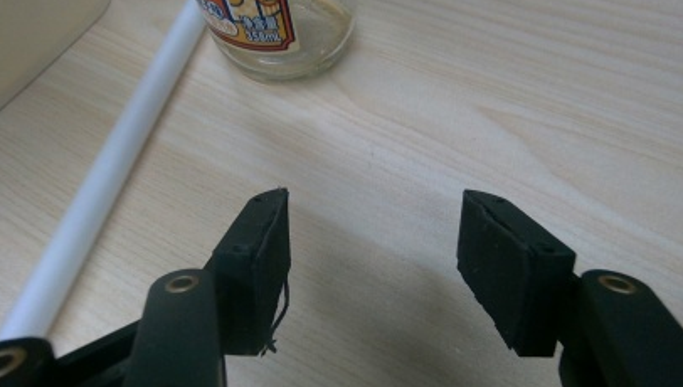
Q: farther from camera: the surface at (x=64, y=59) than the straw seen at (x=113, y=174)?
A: Yep.
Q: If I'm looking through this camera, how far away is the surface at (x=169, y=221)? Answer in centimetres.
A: 13.1 centimetres.
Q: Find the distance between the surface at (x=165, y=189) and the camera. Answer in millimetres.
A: 137 millimetres.
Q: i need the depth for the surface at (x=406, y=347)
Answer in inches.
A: 4.3 inches.
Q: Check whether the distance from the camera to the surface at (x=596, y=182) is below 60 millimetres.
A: Nope.
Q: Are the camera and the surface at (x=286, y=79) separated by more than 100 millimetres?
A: Yep.
